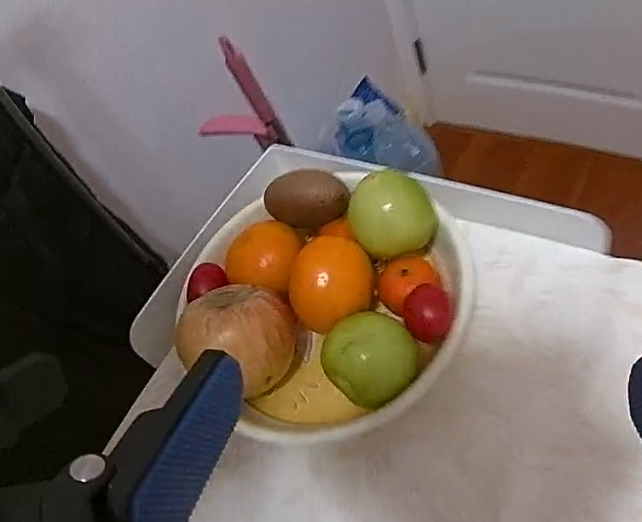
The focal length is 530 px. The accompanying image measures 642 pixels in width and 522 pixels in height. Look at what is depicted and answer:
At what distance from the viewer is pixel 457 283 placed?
302mm

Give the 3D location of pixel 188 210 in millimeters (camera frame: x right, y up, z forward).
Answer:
(-250, 90, 957)

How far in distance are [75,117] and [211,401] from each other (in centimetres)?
74.6

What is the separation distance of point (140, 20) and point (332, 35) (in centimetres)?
51.5

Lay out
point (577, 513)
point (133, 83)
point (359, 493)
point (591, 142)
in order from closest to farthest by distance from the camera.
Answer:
point (577, 513)
point (359, 493)
point (133, 83)
point (591, 142)

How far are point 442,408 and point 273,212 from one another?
170 mm

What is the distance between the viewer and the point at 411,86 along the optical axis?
142.9cm

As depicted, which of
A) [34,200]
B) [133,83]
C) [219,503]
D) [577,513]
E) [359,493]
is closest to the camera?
[577,513]

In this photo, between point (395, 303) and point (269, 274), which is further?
point (269, 274)

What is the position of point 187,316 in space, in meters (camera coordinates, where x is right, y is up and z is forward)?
(-0.079, -0.033, 0.300)

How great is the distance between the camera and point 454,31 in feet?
3.97

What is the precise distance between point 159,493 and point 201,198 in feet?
3.06

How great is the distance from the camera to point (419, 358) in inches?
11.41

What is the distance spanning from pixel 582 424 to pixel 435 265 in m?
0.14

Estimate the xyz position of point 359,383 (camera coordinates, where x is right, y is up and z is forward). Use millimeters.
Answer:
(19, -65, 273)

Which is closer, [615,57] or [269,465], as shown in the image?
[269,465]

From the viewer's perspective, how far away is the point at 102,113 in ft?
2.46

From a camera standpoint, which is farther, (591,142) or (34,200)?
(591,142)

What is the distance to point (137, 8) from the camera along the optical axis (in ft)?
2.40

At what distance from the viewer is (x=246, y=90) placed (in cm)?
53.9

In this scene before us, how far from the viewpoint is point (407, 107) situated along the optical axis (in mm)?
1469

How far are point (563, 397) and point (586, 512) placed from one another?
69 mm

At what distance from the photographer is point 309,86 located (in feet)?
3.68
